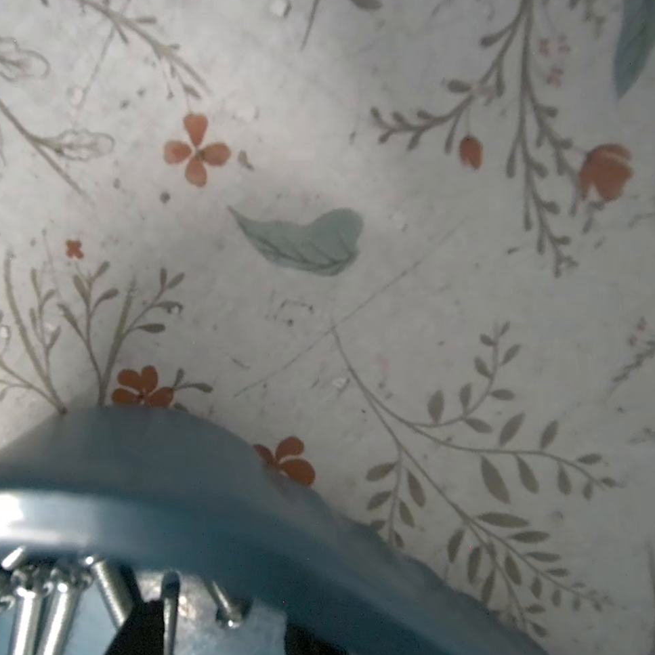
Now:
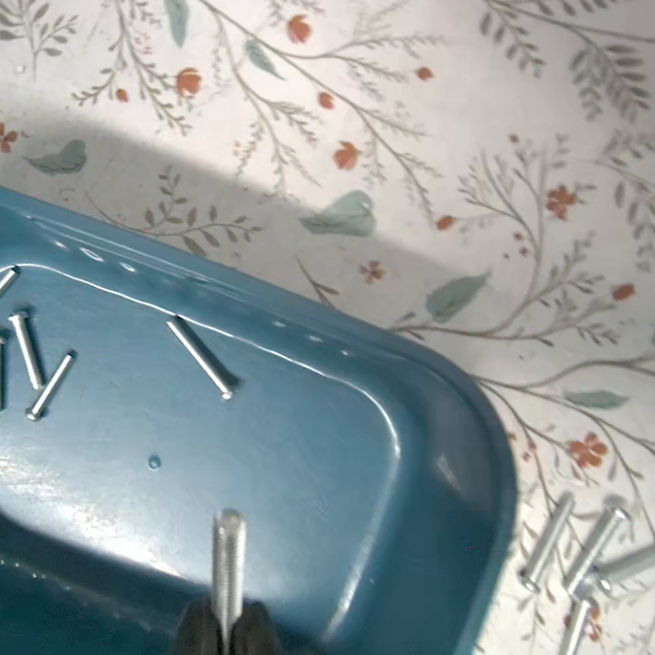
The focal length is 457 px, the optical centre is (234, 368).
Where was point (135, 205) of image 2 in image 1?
[421, 377]
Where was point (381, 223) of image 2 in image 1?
out of view
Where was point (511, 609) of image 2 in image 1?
out of view
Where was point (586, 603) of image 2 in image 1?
out of view
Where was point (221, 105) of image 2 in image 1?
[644, 239]
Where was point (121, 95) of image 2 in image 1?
[473, 153]
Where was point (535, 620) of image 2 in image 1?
out of view
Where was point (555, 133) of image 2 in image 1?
out of view
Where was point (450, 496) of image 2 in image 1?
out of view
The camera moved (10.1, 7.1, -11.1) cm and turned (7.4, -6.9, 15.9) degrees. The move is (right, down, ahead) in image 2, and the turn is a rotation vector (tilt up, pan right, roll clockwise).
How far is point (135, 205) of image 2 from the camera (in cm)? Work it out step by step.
In image 1: (421, 377)
Lens distortion: small, but non-square pixels can throw off triangulation
Estimated depth ≈ 21.0 cm
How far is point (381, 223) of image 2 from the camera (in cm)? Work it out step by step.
In image 1: out of view, so can't triangulate
Estimated depth ≈ 20.8 cm
